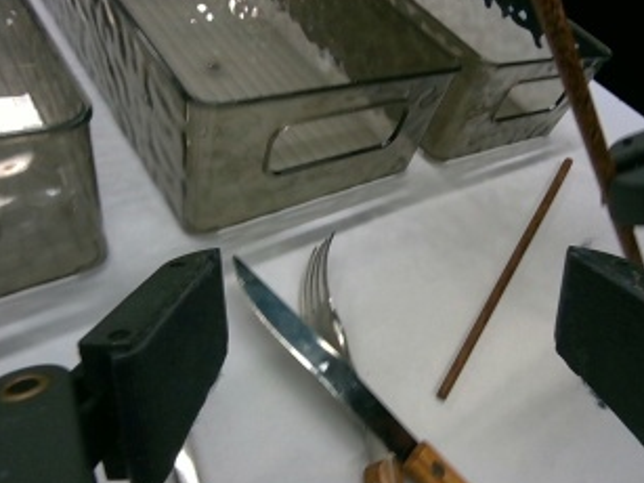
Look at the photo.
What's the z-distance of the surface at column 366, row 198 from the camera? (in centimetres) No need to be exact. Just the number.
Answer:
27
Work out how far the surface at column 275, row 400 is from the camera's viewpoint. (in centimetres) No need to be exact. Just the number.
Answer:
18
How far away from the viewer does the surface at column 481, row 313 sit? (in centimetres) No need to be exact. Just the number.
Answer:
23
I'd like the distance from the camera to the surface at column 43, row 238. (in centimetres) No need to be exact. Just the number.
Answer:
17
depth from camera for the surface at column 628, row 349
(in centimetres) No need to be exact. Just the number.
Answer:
7
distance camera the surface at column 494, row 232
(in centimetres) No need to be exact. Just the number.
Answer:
28
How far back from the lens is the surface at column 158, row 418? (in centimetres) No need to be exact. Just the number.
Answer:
7
